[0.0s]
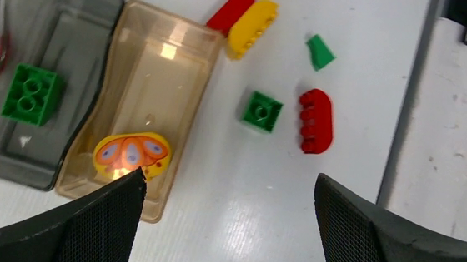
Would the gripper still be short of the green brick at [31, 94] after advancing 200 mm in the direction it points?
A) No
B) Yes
A) No

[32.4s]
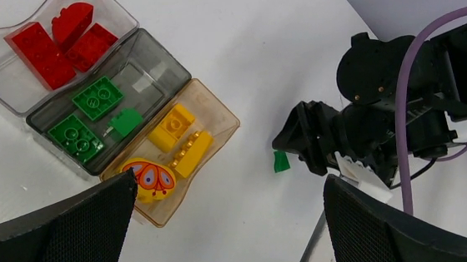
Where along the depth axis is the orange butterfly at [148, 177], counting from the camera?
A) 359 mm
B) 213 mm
A) 359 mm

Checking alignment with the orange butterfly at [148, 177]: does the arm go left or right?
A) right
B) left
B) left

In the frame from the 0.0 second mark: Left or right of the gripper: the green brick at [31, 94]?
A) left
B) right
A) left

